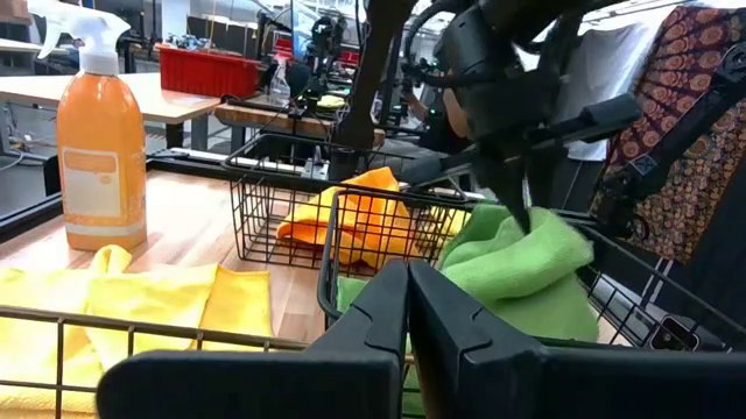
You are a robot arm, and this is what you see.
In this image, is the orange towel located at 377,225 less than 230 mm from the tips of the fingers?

no

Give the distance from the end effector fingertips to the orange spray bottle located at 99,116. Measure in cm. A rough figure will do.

43 cm in a straight line.

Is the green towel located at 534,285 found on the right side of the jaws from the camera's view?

yes

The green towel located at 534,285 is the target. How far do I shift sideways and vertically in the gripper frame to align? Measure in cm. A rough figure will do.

Aligning the claw with the green towel located at 534,285 in gripper coordinates takes 10 cm to the right and 9 cm down.

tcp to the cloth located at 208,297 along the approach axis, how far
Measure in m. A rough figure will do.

0.20 m forward.

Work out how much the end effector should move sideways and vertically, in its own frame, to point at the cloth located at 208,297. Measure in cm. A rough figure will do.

The sideways and vertical offset from the gripper's axis to the cloth located at 208,297 is 16 cm to the left and 14 cm down.

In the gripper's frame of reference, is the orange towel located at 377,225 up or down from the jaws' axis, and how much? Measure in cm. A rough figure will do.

The gripper's vertical error to the orange towel located at 377,225, expressed in its own frame, is 13 cm down.

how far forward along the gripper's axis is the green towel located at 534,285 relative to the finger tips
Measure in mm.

143 mm in the pointing direction.

